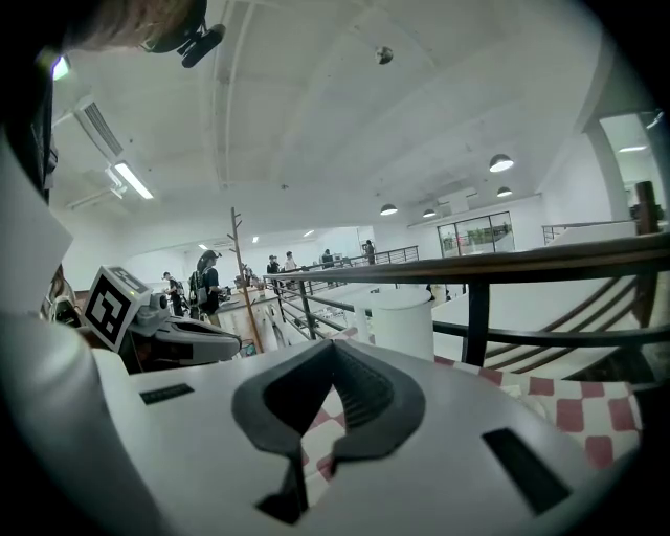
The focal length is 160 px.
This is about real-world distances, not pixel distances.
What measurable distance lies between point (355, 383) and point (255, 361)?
0.055 m

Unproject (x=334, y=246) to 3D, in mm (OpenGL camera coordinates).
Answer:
(-44, 663, -5603)

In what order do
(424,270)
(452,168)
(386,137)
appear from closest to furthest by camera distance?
(424,270), (386,137), (452,168)

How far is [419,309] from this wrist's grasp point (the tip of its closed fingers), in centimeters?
24.2

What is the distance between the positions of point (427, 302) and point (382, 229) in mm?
5659

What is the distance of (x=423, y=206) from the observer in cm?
540.8

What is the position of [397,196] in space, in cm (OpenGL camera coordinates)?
(217.7, 243.5, -512.7)

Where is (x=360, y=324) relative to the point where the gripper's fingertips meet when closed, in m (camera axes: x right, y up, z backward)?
(0.075, -0.107, -0.304)

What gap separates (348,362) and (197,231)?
538.1 cm

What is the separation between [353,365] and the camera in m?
0.078

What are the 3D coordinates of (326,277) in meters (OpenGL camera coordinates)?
(-0.064, -0.085, -1.039)

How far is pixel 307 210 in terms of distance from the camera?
454.8cm

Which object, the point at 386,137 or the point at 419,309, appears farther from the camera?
the point at 386,137

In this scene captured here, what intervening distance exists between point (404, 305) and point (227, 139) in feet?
11.568

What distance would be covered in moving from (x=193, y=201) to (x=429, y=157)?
617.7 cm

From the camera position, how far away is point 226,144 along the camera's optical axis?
2.124 metres

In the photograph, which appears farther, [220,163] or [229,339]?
[220,163]

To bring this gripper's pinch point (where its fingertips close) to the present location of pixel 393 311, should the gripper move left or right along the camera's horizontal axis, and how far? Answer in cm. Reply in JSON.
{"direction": "right", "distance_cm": 11.9}

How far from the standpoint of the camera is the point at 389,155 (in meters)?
3.313

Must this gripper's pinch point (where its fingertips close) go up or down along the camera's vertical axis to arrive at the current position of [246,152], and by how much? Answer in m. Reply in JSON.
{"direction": "up", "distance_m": 2.351}

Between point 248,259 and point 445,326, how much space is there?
5568mm

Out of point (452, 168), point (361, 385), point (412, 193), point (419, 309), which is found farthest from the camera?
point (412, 193)

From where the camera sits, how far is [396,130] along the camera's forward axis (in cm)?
253.9

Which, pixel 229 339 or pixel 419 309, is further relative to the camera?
pixel 419 309

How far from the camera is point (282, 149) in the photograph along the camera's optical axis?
275.9 centimetres

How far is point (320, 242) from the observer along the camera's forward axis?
18.370 feet

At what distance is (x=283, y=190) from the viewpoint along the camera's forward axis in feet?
12.974
